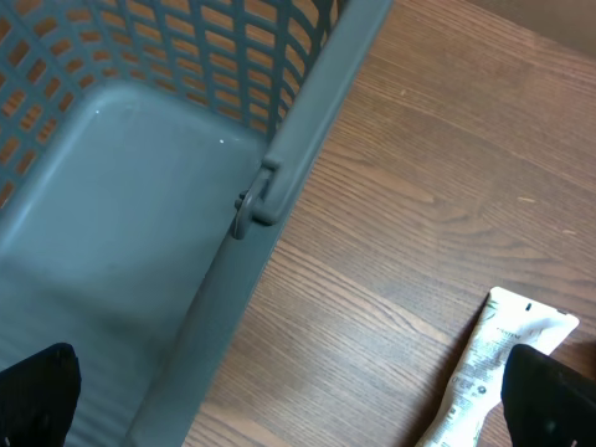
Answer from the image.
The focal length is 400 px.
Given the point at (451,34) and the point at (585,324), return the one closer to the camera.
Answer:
point at (585,324)
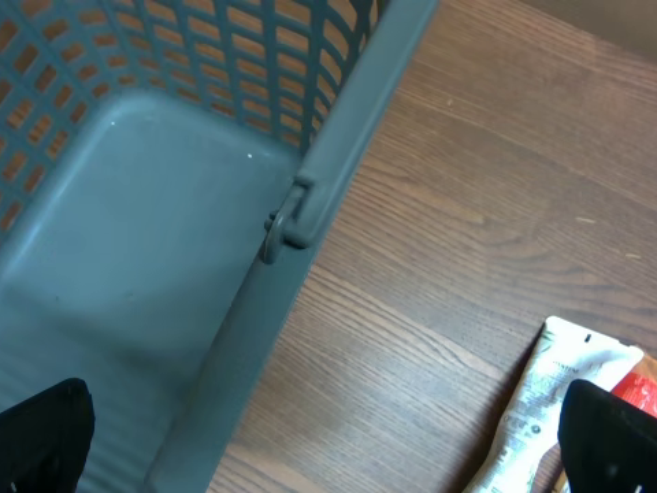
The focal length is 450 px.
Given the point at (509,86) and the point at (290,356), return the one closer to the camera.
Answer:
point at (290,356)
